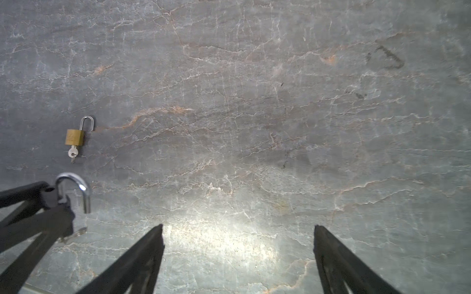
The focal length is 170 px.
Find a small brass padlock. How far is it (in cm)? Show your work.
Position in the image: (74, 138)
Edge pixels: (67, 131), (83, 140)
Apparent size = sqrt((83 - 67)**2 + (140 - 131)**2) = 18 px
Real size ~ 3.0 cm
Distance = focal length * real size / apparent size = 170 * 3.0 / 18 = 28.3 cm
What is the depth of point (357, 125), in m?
0.23
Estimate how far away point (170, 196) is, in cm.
24.9
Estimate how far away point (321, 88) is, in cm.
24.1
